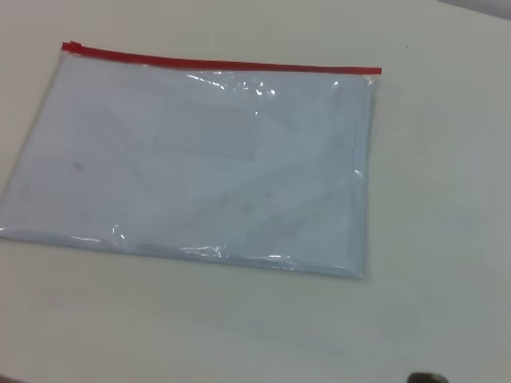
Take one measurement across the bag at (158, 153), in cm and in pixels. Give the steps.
Real span: about 31.5 cm
Edge pixels: (27, 141), (366, 172)
Span in the image = sqrt((366 - 27)^2 + (172 - 141)^2) = 340 px
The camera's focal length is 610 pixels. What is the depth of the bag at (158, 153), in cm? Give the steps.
Distance from the camera = focal length * real span / span in the image = 610 * 31.5 / 340 = 56.5 cm
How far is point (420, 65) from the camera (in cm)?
66.8
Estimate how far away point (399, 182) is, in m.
0.58
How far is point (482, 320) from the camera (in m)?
0.52
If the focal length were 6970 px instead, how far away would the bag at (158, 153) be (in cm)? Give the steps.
Distance from the camera = focal length * real span / span in the image = 6970 * 31.5 / 340 = 645.8 cm
